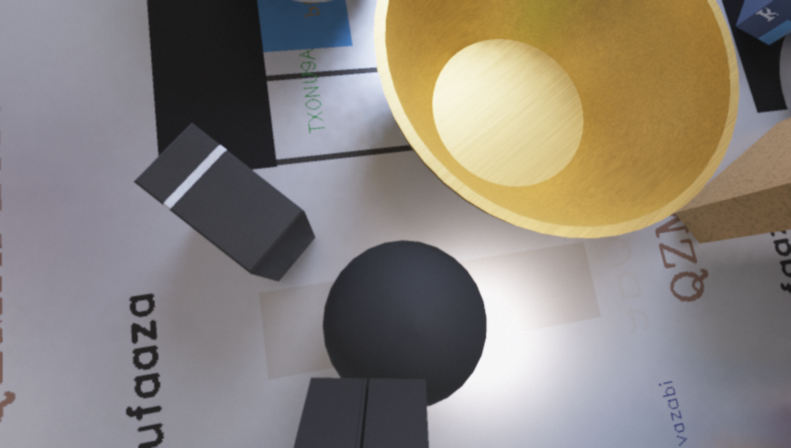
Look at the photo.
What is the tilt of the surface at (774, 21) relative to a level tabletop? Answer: 90°
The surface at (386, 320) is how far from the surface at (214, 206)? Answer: 7 centimeters
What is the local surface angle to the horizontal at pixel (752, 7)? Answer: 90°
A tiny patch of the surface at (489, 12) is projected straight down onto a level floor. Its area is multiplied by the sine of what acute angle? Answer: 34°
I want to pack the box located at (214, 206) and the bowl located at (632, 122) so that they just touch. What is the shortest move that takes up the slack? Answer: 5 centimeters
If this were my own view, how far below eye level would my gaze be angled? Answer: 77°
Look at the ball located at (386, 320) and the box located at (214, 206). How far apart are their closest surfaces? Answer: 2 centimeters
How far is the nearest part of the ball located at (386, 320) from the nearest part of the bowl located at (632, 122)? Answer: 2 centimeters
